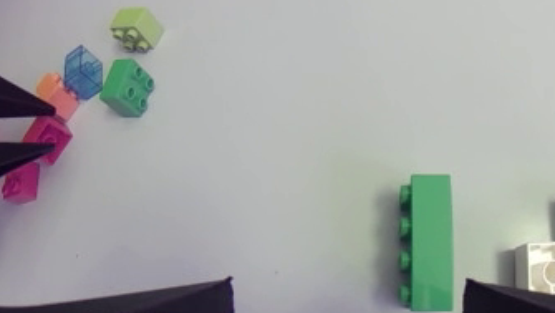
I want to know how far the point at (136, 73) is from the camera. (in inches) Estimated at 9.8 in.
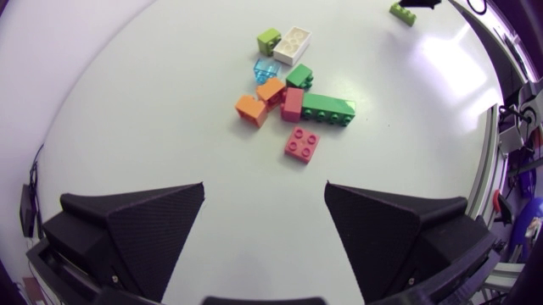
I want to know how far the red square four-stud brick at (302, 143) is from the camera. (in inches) Estimated at 8.3 in.
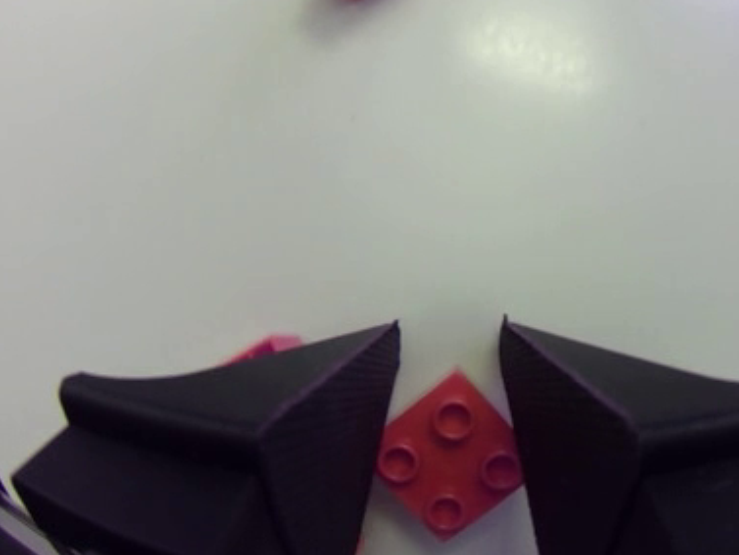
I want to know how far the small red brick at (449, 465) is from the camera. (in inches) Estimated at 4.1 in.
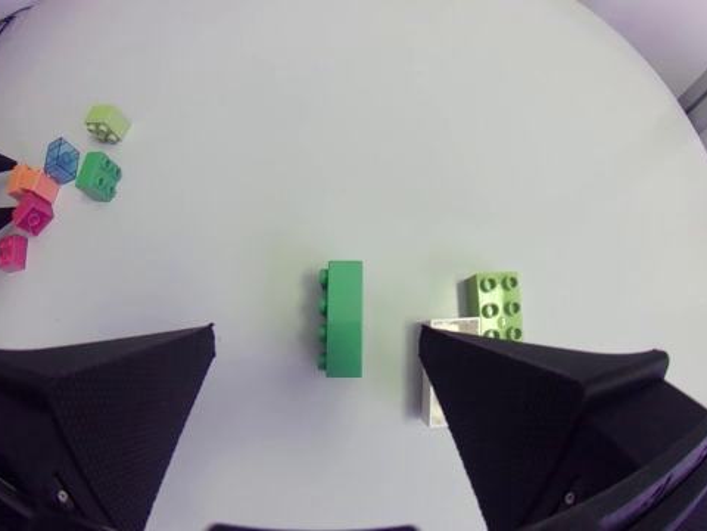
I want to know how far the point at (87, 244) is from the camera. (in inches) Estimated at 8.2 in.
